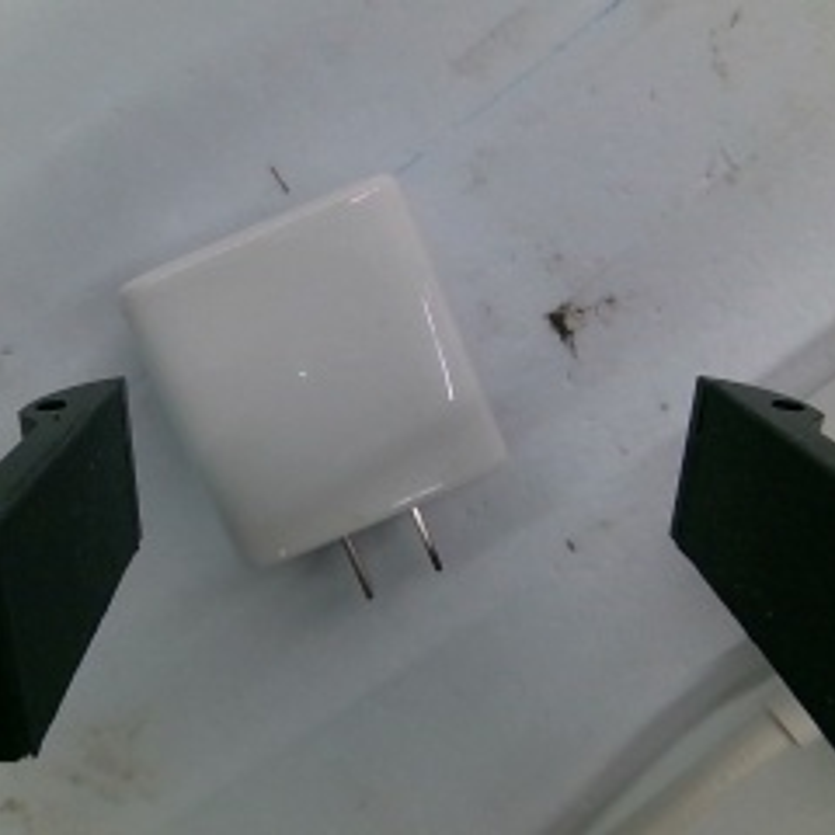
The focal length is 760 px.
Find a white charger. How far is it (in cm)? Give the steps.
Location: (297, 335)
Edges: (252, 227), (376, 518)
Size in pixels = √((376 − 252)² + (518 − 227)²) = 316 px
Actual size ≈ 5.6 cm
Depth = focal length × actual size / size in pixels = 760 × 5.6 / 316 = 13.5 cm
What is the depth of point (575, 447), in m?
0.14
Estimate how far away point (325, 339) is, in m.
0.13
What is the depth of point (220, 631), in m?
0.14
